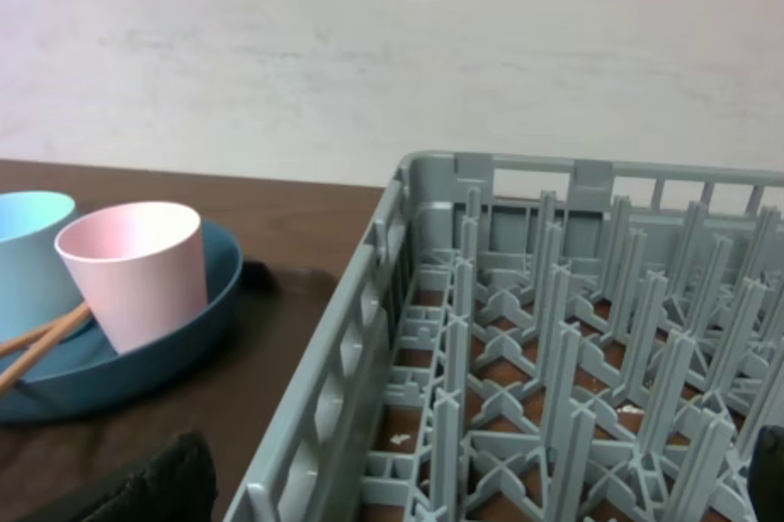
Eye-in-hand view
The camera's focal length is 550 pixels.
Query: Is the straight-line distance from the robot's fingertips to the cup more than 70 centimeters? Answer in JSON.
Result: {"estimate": false}
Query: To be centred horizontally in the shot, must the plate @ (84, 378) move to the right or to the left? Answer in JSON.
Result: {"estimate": "right"}
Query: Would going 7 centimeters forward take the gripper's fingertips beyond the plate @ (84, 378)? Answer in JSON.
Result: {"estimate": false}
